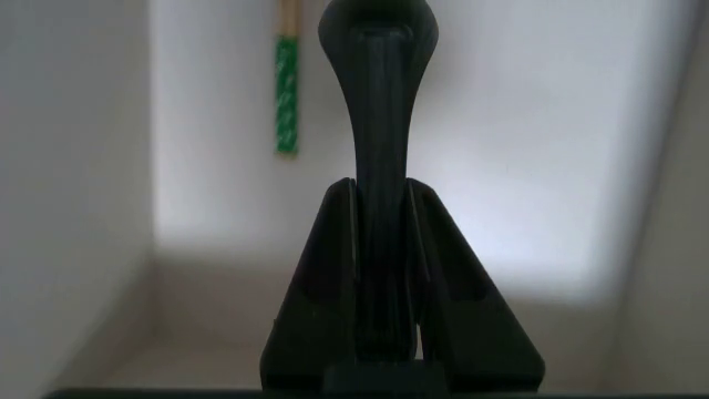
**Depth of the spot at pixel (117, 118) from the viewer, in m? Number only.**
0.220

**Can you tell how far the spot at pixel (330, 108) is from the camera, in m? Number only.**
0.240

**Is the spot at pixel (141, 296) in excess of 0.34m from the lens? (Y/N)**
N.

